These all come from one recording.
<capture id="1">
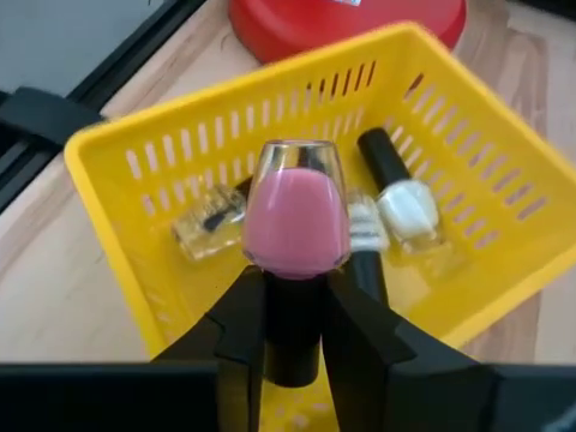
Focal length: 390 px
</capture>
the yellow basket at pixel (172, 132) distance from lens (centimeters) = 14
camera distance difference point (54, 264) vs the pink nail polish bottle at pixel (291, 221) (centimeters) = 7
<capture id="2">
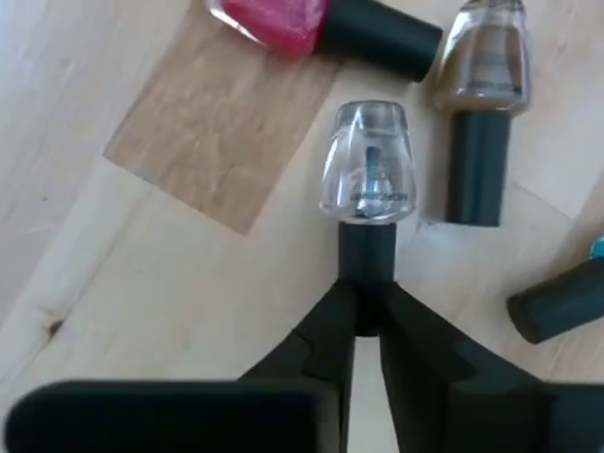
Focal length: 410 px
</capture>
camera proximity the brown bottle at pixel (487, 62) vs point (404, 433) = point (404, 433)
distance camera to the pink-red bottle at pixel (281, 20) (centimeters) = 11
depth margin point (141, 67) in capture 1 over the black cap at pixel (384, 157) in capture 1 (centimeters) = 3
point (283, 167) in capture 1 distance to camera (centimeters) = 9
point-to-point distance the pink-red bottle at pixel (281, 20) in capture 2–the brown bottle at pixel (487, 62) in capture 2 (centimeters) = 6
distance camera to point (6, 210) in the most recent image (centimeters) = 11
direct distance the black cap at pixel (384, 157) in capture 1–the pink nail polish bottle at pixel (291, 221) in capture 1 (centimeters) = 11
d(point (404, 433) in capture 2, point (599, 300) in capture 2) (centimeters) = 7
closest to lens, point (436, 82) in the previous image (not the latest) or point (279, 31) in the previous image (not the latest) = point (436, 82) in the previous image (not the latest)
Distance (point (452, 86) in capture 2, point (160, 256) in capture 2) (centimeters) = 9
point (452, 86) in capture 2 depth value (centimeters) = 11
